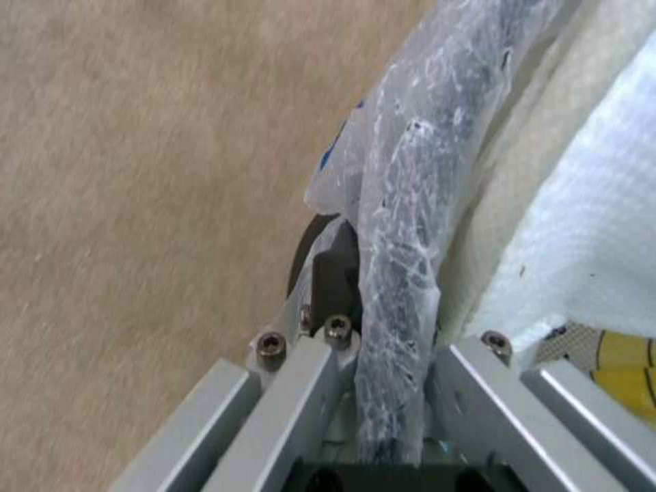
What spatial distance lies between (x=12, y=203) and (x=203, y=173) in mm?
209

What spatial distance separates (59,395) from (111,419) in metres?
0.055

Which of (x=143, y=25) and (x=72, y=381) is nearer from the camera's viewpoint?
(x=72, y=381)

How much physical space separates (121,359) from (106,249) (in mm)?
97

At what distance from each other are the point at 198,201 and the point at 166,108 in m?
0.107

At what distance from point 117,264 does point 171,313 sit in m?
0.075

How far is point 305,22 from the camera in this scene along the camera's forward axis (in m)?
0.508

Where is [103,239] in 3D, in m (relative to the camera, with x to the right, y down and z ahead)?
(-0.260, -0.008, 0.382)

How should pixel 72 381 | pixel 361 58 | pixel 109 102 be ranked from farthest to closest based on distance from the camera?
pixel 361 58, pixel 109 102, pixel 72 381

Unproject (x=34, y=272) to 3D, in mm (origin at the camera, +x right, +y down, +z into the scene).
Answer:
(-322, 20, 360)

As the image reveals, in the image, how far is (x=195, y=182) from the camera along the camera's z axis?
418 millimetres

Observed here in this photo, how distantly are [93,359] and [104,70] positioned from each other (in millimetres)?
276

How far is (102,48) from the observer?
0.434 meters

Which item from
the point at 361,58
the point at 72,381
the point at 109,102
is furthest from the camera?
the point at 361,58

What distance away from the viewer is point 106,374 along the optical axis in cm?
35.2

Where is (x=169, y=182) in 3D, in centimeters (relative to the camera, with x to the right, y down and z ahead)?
(-19.7, -6.1, 41.1)

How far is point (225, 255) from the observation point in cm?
40.5

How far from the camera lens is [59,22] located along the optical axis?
43.0cm

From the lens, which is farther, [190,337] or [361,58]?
[361,58]

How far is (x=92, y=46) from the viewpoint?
432 mm

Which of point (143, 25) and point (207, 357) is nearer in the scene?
point (207, 357)

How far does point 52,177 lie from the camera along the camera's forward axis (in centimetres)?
38.6

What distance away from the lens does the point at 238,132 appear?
44.5cm
